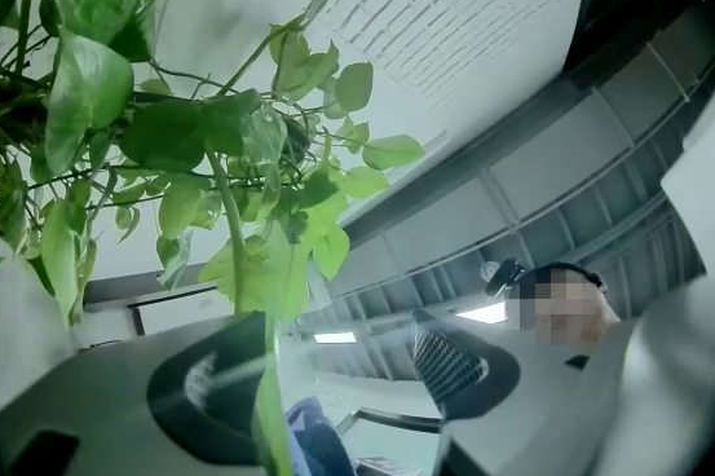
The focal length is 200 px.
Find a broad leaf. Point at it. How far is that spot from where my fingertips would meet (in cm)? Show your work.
Where the fingertips would meet: pixel (355, 309), depth ≈ 11.0 cm
Broad leaf: pixel (332, 246), depth ≈ 51.6 cm
Forward = object depth - fingertip depth = 51.6 - 11.0 = 40.6 cm
Right of the fingertips ≈ -3.2 cm
Down from the fingertips ≈ 1.9 cm
Total distance = √(forward² + right² + down²) = √(40.6² + (-3.2)² + 1.9²) = 40.8 cm
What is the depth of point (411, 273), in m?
2.154
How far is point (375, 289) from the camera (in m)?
3.028
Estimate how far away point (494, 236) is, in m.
1.532
